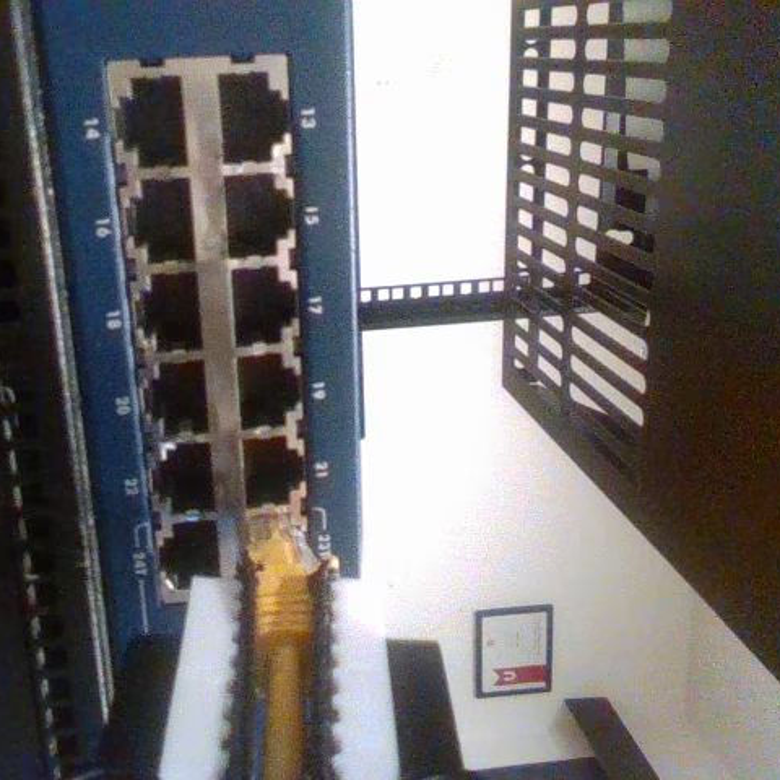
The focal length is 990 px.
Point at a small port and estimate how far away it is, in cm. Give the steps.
Location: (252, 109)
Opposite edges: (251, 73), (257, 159)
Size in pixels = sqrt((257 - 251)^2 + (159 - 73)^2) = 86 px
Physical size ≈ 1.2 cm
Depth = focal length * physical size / size in pixels = 990 * 1.2 / 86 = 13.8 cm
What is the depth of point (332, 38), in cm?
14.3
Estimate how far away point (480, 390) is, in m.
2.93
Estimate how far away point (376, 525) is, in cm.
300.6
